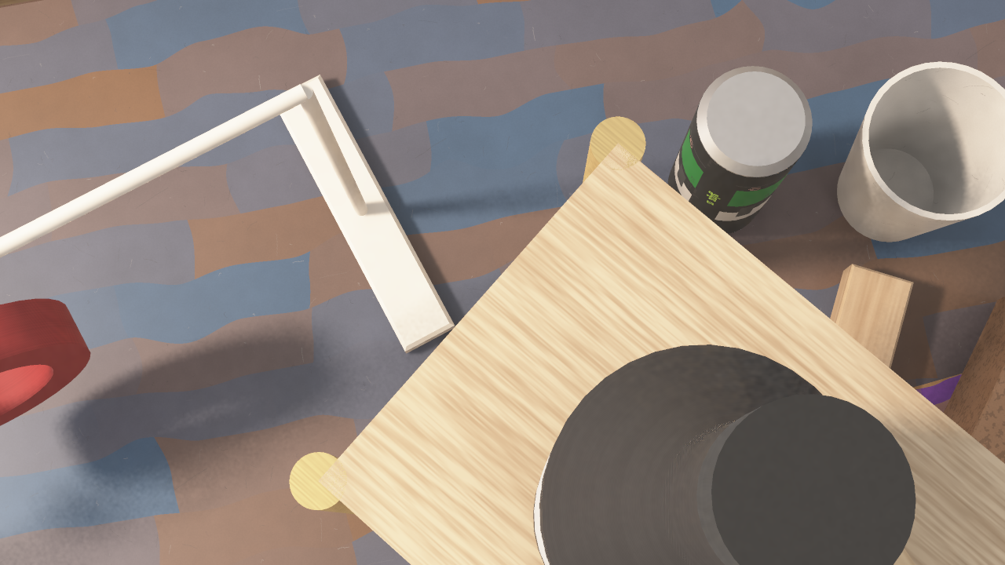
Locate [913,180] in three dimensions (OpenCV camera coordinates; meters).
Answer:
(0.226, -0.056, 0.756)

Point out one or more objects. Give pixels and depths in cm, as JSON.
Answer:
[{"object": "cup", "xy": [926, 153], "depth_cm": 74.7}]

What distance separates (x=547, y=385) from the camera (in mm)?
507

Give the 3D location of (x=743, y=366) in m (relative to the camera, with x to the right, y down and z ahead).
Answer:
(0.054, 0.019, 0.307)

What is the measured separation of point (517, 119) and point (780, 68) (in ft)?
0.494

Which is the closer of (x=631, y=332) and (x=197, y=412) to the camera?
(x=631, y=332)

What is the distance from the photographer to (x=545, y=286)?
51.4 cm

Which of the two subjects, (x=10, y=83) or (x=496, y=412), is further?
(x=10, y=83)

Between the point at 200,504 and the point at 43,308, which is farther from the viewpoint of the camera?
the point at 200,504

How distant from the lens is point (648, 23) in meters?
0.778

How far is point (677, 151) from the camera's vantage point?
30.10 inches

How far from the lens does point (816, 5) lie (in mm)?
779

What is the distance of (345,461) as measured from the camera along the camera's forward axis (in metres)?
0.503

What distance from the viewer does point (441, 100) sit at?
0.771 metres

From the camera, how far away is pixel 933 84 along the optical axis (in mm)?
680

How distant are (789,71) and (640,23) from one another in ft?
0.288

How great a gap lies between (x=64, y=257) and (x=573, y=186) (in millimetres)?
283

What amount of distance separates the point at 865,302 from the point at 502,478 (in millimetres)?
300
